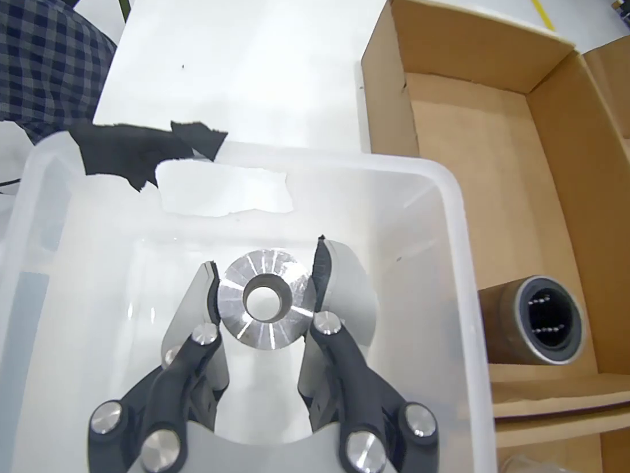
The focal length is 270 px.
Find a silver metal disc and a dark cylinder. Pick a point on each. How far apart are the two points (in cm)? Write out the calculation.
Silver metal disc: at (275, 271), depth: about 11.4 cm
Dark cylinder: at (532, 319), depth: about 15.6 cm
Difference in the image plane: about 16.0 cm
Depth difference = 15.6 - 11.4 = 4.2 cm
Total distance = sqrt(difference in the image plane^2 + depth difference^2) = sqrt(16.0^2 + 4.2^2) = 16.5 cm
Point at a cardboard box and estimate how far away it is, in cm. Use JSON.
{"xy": [499, 101], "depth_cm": 28.1}
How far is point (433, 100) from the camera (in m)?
0.27
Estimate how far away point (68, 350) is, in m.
0.15
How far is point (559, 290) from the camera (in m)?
0.15
